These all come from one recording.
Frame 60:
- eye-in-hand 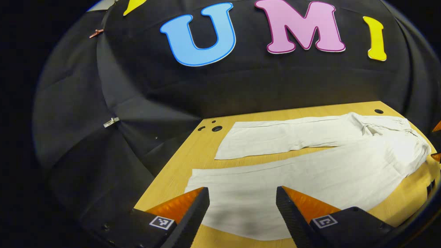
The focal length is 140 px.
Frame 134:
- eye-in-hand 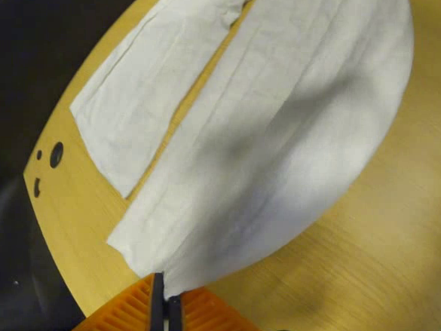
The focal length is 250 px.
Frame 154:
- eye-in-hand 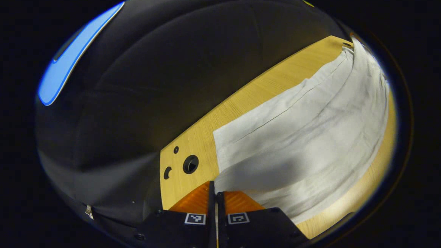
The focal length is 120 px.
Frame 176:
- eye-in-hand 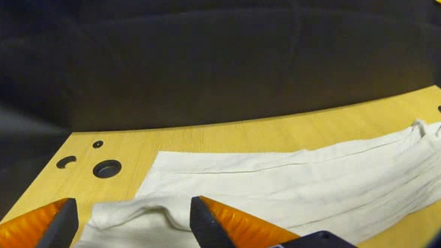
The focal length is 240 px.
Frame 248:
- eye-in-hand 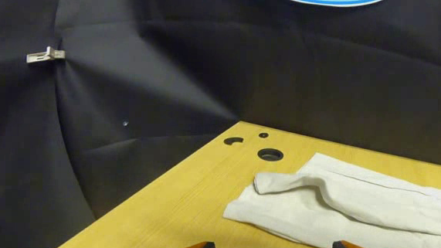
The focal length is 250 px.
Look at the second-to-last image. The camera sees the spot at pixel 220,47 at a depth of 344 mm.
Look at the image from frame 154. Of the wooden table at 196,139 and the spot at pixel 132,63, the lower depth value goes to the spot at pixel 132,63.
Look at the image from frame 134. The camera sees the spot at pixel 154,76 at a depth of 285 mm.
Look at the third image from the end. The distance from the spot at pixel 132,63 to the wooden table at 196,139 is 238 mm.
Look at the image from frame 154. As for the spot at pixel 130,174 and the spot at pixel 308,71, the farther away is the spot at pixel 130,174.
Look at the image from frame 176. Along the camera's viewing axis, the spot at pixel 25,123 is 381 mm out.
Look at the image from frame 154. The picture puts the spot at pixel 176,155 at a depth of 304 mm.
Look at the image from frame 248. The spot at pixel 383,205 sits 288 mm from the camera.
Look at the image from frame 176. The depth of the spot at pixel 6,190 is 380 mm.
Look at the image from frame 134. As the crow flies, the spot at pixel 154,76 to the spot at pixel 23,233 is 494 mm.
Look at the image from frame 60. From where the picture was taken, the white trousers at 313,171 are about 276 mm away.
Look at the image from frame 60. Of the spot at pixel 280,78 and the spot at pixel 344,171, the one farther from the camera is the spot at pixel 280,78.
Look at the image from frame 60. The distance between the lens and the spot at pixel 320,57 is 398 mm.
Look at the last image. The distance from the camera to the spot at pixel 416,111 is 375 mm.
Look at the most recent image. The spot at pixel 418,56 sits 318 mm from the camera.
